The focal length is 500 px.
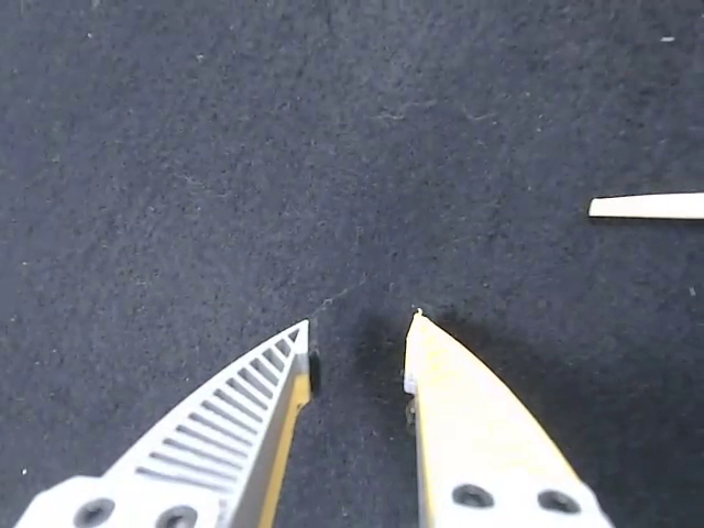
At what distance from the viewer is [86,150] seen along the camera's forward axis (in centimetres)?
15.4

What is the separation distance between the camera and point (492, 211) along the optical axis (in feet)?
0.41

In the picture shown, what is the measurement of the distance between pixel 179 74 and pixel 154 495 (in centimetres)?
11.7

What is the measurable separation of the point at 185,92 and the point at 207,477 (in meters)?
0.11

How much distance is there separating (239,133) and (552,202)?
3.36 inches

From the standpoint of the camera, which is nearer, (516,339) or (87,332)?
(516,339)

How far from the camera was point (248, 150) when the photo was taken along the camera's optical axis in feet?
0.46

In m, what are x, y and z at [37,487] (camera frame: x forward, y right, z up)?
(0.156, -0.094, -0.072)

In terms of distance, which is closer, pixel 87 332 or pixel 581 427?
pixel 581 427

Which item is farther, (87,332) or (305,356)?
(87,332)

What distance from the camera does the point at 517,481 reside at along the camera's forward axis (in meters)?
0.08

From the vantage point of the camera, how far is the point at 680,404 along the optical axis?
0.11 metres

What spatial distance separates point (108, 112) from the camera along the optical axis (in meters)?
0.15

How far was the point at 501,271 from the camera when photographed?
12.4cm

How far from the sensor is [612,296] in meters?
0.12

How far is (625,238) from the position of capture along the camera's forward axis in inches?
4.63

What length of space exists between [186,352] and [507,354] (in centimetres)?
8.8

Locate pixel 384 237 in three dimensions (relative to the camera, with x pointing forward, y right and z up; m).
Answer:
(0.131, 0.012, 0.005)

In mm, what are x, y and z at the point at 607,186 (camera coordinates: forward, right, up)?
(119, 63, 17)

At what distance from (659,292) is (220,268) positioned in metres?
0.11

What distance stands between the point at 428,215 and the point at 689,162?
0.06 metres
